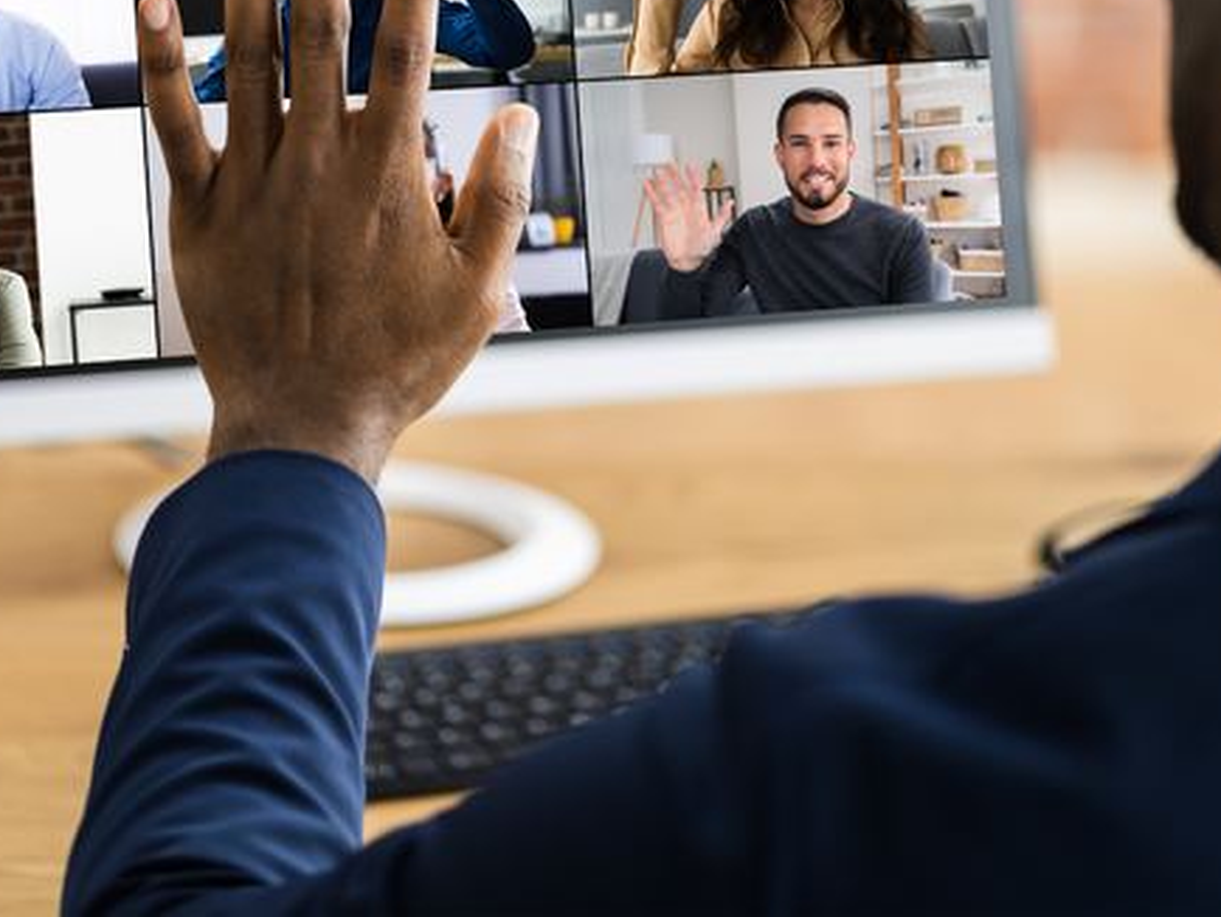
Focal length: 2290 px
**Question:** Please tell me the depth of the monitor stand located at (465, 586) as seen from the camera.
**Answer:** About 110.7 cm

**Question:** Estimate how far from the lens point (673, 361) is.
**Answer:** About 96.8 cm

**Question:** hey which is further back, the keyboard located at (519, 693) or point (344, 167)
**Answer:** The keyboard located at (519, 693)

**Question:** How far is point (656, 23) from me, looking through this camera?
**Answer:** About 89.3 cm

**Question:** What's the range from the camera to point (589, 94)?
**Answer:** About 89.5 cm

